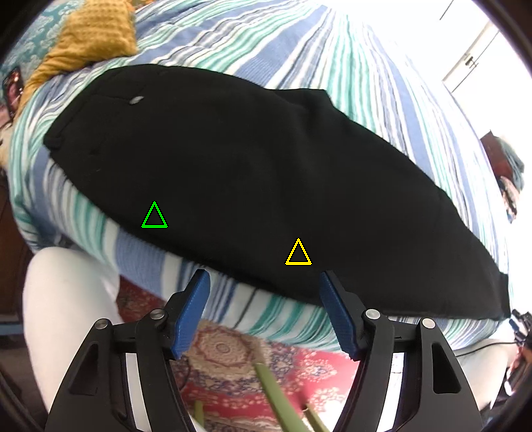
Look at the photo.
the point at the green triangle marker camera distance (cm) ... 13.0
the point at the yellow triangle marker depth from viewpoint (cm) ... 15.2
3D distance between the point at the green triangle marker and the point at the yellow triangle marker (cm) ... 10.9
